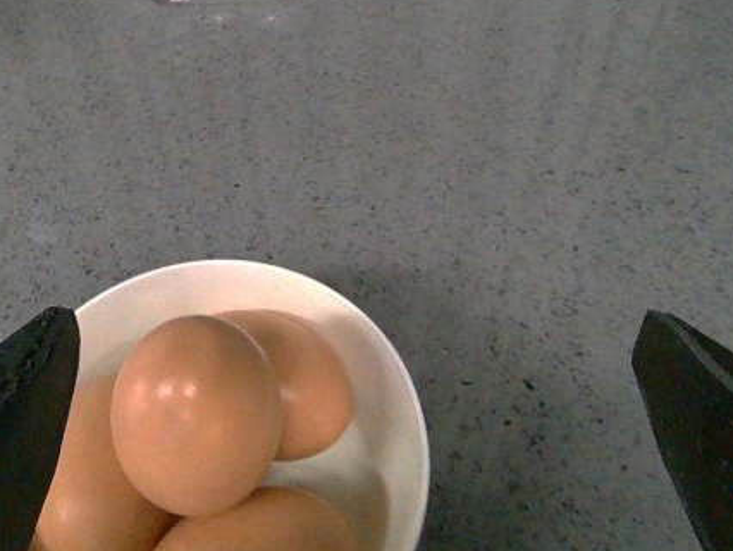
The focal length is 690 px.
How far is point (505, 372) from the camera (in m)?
0.238
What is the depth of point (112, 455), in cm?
18.2
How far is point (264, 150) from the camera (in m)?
0.324
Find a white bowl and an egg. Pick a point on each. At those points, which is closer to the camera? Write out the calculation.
White bowl: at (375, 474), depth ~ 19.8 cm
Egg: at (195, 396), depth ~ 15.4 cm
Depths: 15.4 < 19.8
Answer: egg
